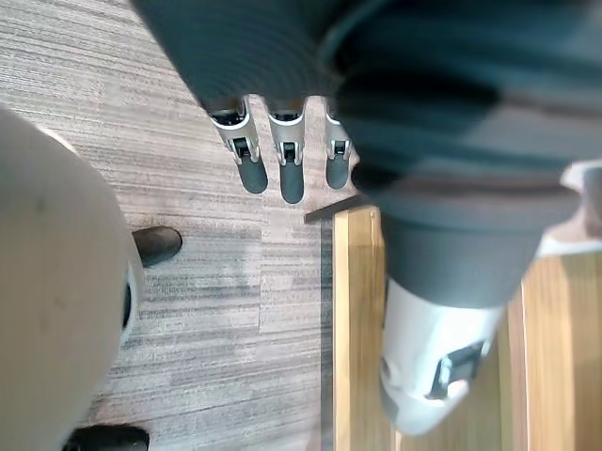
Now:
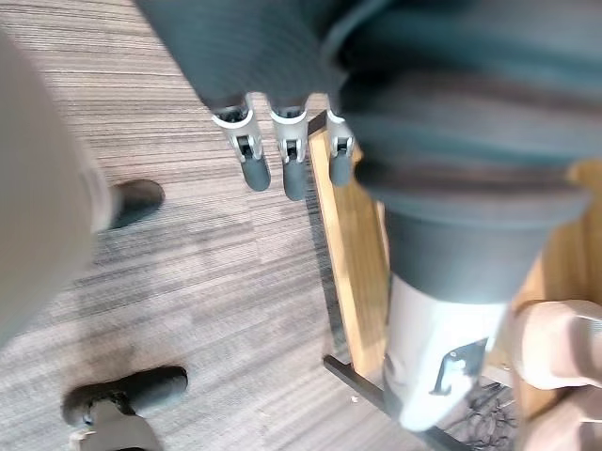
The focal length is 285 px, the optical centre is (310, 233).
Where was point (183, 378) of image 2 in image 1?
[144, 444]
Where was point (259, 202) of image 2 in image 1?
[272, 267]
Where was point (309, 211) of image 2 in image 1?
[322, 286]
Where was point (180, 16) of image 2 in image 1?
on the gripper
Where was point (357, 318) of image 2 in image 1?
[351, 423]
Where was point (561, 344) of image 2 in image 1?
out of view
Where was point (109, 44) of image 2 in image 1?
[172, 109]
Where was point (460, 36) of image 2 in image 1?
on the gripper
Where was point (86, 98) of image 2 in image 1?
[138, 149]
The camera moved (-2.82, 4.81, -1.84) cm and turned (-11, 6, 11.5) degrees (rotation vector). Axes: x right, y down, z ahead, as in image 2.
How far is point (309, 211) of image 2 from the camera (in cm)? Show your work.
In image 1: (322, 286)
Lens distortion: small
With the camera's turn undone = (322, 286) rotated by (11, -6, -11.5) degrees = (297, 231)
Disparity in y = 231 - 211 = 20 px
Pixels from centre = 231 - 233 = -2 px
Depth = (focal length × move down - pixels from centre × move ahead) / disparity = (285 × 4.81 - (-2) × (-1.84)) / 20 = (1370.85 - 3.68) / 20 = 1367.17 / 20 = 68.4 cm
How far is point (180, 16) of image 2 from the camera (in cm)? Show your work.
In image 1: it moves with the camera, so can't triangulate
Estimated depth ≈ 5.5 cm
